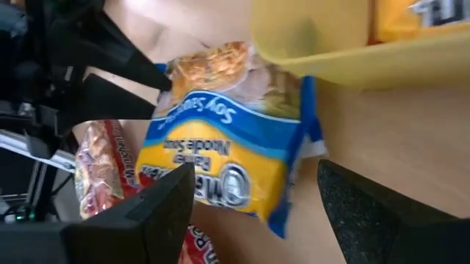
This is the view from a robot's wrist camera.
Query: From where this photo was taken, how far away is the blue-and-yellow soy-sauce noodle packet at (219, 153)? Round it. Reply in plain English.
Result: The range from the camera to the blue-and-yellow soy-sauce noodle packet at (219, 153) is 13 centimeters.
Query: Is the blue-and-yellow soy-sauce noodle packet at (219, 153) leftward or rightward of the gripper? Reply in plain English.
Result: Relative to the gripper, the blue-and-yellow soy-sauce noodle packet at (219, 153) is on the left.
